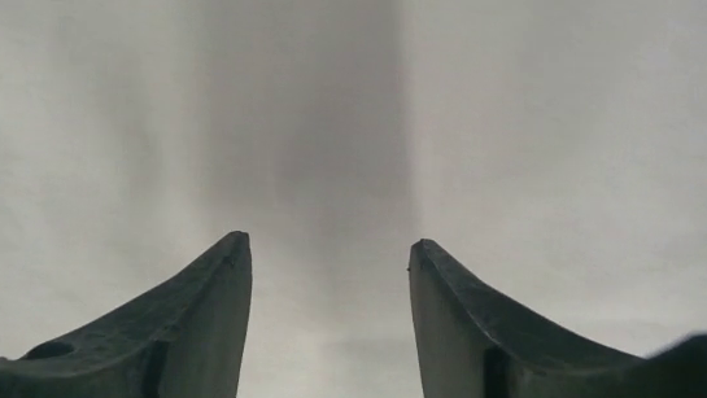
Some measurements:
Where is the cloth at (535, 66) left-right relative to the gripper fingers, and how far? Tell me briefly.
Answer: About 5.8 cm to the right, I think.
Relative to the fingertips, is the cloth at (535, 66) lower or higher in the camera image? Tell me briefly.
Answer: In the camera image, the cloth at (535, 66) appears higher than the fingertips.
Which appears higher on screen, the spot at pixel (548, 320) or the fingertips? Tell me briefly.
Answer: In the 2D image, the fingertips appear higher than the spot at pixel (548, 320).
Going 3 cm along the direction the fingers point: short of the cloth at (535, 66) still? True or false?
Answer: True
